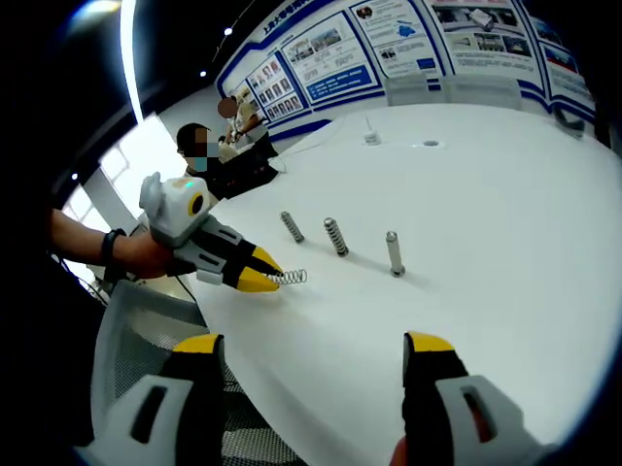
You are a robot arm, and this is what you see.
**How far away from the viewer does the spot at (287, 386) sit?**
around 0.168 m

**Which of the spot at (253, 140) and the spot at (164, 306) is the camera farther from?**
the spot at (253, 140)

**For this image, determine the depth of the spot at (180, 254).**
around 0.193 m

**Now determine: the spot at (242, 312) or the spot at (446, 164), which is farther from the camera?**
the spot at (446, 164)

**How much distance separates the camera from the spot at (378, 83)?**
around 1.681 m

